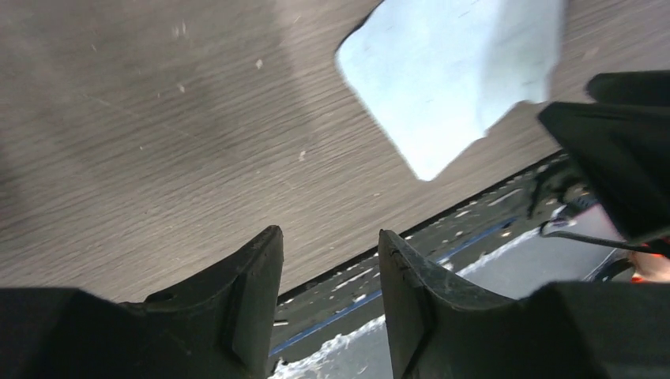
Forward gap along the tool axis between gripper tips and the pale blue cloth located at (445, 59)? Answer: ~102 mm.
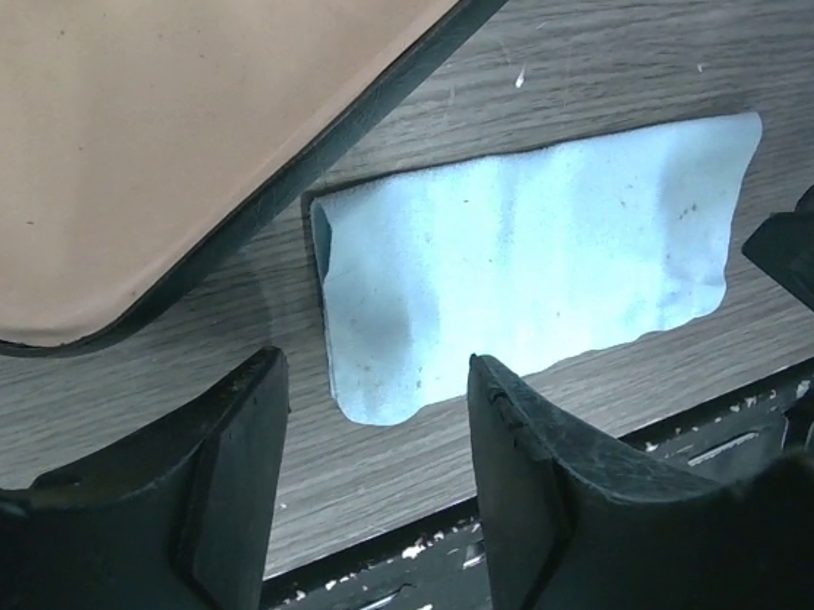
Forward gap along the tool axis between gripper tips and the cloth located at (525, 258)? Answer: ~38 mm.
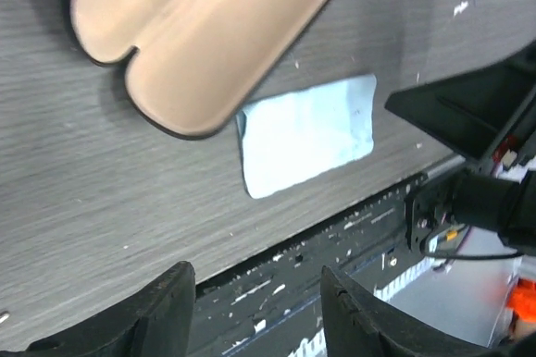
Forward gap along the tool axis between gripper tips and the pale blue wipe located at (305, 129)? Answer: ~166 mm.
